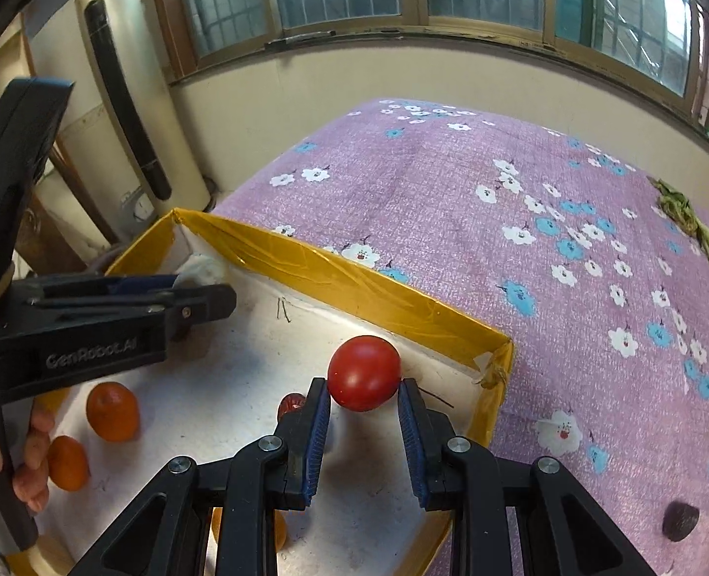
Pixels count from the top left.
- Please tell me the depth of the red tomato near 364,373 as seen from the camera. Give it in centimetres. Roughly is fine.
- 11cm.
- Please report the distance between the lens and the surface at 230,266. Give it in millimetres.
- 191mm.
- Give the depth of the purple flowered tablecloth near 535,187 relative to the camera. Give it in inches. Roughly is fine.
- 9in.
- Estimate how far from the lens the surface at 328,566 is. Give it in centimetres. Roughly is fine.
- 9cm.
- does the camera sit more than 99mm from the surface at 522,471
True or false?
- False.
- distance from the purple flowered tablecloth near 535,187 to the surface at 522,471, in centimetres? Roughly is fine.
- 26cm.
